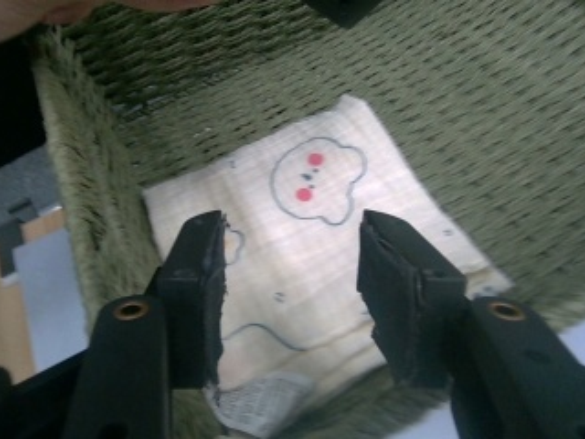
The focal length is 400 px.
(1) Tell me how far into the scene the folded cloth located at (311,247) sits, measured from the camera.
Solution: That's 209 millimeters.
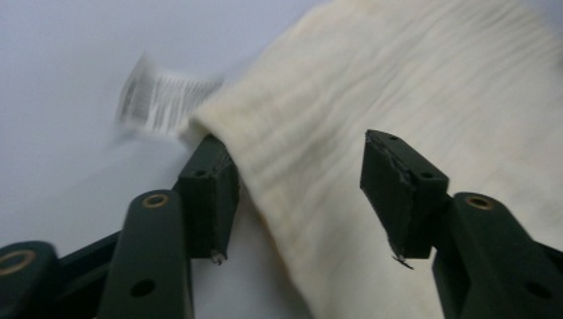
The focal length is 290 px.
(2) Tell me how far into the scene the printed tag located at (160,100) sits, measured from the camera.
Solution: That's 142 millimeters.
